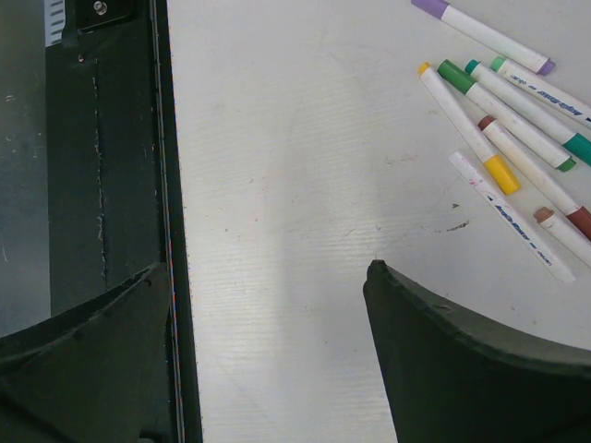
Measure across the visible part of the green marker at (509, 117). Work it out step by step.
Actual span: about 12.2 cm
Endpoints: (442, 64), (571, 167)
Apparent span = sqrt((571 - 442)^2 + (167 - 64)^2) = 165 px
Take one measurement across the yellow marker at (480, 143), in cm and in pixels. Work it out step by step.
Actual span: about 12.3 cm
Endpoints: (421, 64), (515, 191)
Apparent span = sqrt((515 - 421)^2 + (191 - 64)^2) = 158 px
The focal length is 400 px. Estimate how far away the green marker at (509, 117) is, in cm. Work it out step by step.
Depth = focal length * actual span / apparent span = 400 * 12.2 / 165 = 29.6 cm
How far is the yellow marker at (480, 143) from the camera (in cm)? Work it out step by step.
Depth = focal length * actual span / apparent span = 400 * 12.3 / 158 = 31.1 cm
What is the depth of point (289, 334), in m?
0.338
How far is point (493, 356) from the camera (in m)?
0.065
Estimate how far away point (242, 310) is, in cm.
35.1
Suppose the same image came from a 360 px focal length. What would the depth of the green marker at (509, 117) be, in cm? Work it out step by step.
Depth = focal length * actual span / apparent span = 360 * 12.2 / 165 = 26.6 cm
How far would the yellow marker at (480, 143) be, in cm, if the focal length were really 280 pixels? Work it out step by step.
Depth = focal length * actual span / apparent span = 280 * 12.3 / 158 = 21.8 cm
